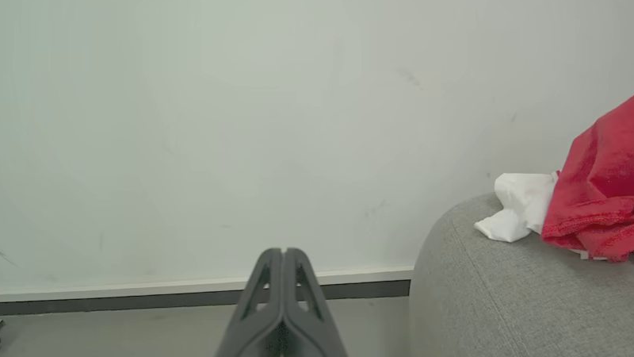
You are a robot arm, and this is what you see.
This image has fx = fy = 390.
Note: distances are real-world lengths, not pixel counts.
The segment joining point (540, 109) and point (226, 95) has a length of twenty inches.
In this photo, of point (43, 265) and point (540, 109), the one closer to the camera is point (540, 109).
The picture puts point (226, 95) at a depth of twenty-six inches.
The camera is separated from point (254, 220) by twenty-nine inches.
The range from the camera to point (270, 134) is twenty-seven inches.
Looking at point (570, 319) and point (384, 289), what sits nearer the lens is point (570, 319).
